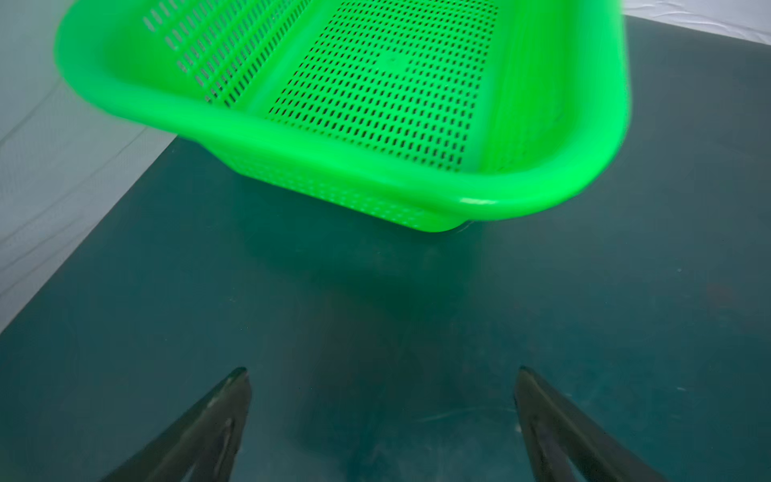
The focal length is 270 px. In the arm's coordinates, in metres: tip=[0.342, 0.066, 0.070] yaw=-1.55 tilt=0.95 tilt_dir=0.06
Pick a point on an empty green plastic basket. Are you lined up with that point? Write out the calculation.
Empty green plastic basket: pixel (480, 201)
Where the gripper would land if it went straight down: (386, 391)
Offset right in the image ≈ 0.035 m
Offset up in the image ≈ 0.051 m
Image right, in the arm's axes = (cos(yaw), sin(yaw)) = (cos(-1.55), sin(-1.55)) = (0.021, -1.000)
Image up, in the arm's axes = (-sin(yaw), cos(yaw)) = (1.000, 0.021)
Move = offset right × image right + offset up × image up = 0.035 × (0.021, -1.000) + 0.051 × (1.000, 0.021) = (0.052, -0.034) m
New position = tip + move = (0.342, 0.066) + (0.052, -0.034) = (0.394, 0.032) m
Length of the move = √(0.052² + (-0.034)²) = 0.062 m
Lined up (within 0.02 m)? 0.062 ≥ 0.02, so no
